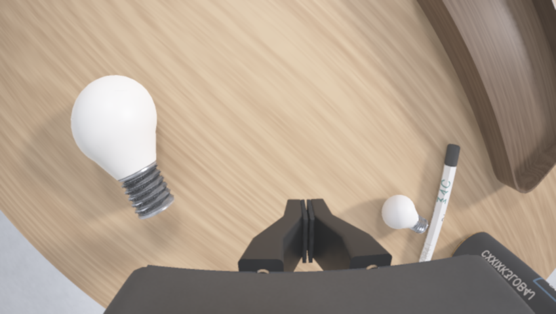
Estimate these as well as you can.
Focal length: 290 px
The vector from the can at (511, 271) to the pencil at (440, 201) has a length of 0.08 m.
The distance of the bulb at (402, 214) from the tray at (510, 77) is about 0.14 m.
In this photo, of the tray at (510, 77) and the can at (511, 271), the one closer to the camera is the can.
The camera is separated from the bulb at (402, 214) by 0.17 m.
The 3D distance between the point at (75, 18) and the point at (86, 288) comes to 0.22 m.
